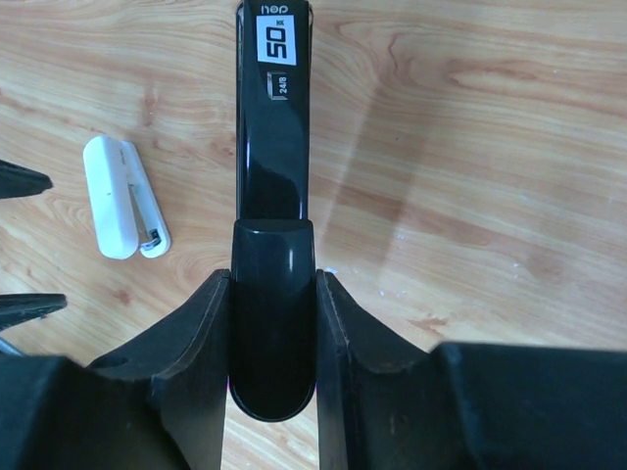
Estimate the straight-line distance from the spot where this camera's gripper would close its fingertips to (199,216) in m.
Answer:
0.206

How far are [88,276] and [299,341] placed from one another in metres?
0.328

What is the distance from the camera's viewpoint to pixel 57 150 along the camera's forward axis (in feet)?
1.277

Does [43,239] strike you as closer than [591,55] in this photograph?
No

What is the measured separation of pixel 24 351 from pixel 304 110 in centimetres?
44.4

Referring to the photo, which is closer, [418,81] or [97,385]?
[97,385]

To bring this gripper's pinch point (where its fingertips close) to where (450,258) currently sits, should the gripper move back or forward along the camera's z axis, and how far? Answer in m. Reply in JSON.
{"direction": "forward", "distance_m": 0.130}

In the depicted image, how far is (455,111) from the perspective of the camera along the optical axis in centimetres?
27.3

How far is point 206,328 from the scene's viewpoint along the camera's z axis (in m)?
0.095

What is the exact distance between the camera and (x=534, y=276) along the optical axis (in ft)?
0.863

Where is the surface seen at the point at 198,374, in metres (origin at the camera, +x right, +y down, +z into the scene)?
(-0.024, 0.029, 0.085)

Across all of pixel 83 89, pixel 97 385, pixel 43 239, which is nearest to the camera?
pixel 97 385

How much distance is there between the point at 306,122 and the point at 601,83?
200mm

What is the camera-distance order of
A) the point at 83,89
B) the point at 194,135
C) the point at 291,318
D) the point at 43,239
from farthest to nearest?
the point at 43,239 > the point at 83,89 > the point at 194,135 > the point at 291,318

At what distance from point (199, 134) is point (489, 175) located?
0.707ft

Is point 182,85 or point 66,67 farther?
point 66,67

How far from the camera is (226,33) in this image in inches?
12.68

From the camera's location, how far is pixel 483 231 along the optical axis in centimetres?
27.1

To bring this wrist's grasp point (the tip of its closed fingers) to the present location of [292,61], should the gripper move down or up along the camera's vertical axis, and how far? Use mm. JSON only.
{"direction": "up", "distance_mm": 76}

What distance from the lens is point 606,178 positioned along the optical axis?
0.250m

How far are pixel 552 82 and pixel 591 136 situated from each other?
38 mm

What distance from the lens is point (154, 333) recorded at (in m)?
0.089

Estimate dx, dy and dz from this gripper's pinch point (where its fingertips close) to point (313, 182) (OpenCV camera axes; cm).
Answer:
(2.0, -5.5, 15.7)

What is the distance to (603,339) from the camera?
0.254m

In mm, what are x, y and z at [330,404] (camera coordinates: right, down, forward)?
(4, 40, 101)

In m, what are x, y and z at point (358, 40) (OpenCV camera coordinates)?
(0.030, -0.133, 0.290)

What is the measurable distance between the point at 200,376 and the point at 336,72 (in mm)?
255
